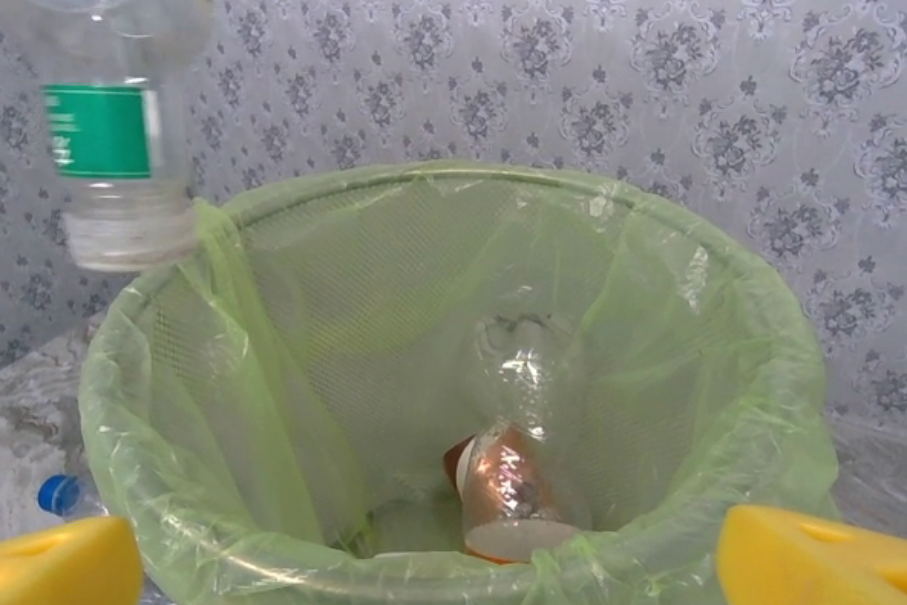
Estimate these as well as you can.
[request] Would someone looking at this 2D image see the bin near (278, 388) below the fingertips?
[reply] No.
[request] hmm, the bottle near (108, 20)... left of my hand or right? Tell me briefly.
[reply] Hmm, left.
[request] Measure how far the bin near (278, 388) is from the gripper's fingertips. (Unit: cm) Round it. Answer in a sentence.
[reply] The fingertips are 25 centimeters from the bin.
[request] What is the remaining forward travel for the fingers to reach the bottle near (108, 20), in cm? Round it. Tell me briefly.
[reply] About 12 centimeters.
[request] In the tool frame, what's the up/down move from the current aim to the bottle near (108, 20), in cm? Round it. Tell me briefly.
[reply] Just 8 centimeters up.
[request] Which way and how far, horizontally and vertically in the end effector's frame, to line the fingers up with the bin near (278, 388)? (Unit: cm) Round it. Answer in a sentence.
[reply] Move the gripper 8 centimeters left and 10 centimeters down.
